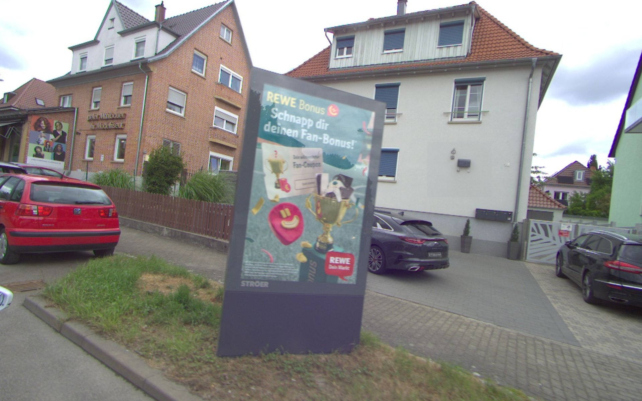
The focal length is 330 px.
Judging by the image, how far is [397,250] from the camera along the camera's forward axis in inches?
281

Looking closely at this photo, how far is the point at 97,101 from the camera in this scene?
2209 cm

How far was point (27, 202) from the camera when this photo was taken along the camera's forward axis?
5.13 m

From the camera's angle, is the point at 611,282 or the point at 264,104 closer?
the point at 264,104

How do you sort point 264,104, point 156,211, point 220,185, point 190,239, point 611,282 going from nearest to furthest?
point 264,104 → point 611,282 → point 190,239 → point 156,211 → point 220,185

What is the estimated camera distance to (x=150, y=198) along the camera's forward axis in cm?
995

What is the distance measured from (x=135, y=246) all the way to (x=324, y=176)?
6.18 metres

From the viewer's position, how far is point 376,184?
335cm

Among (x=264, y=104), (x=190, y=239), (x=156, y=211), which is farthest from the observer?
(x=156, y=211)

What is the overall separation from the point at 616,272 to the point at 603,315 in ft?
2.68

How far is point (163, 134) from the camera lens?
1970cm

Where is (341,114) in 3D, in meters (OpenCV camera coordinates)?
(0.18, -0.90, 3.23)

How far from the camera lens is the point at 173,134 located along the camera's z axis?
2028 cm

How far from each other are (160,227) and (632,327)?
10823 millimetres

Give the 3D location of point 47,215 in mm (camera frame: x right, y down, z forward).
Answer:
(-4469, 86, 5366)

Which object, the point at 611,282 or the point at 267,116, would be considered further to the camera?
the point at 611,282

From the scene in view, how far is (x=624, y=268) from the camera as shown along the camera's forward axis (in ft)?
20.4

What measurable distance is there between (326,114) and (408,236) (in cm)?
460

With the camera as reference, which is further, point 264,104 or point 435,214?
point 435,214

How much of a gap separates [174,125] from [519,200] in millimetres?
18843

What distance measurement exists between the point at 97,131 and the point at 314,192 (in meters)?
23.8

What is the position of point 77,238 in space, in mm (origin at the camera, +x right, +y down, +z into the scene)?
(-4138, 466, 5582)

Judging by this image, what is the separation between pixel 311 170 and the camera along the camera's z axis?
3.15m
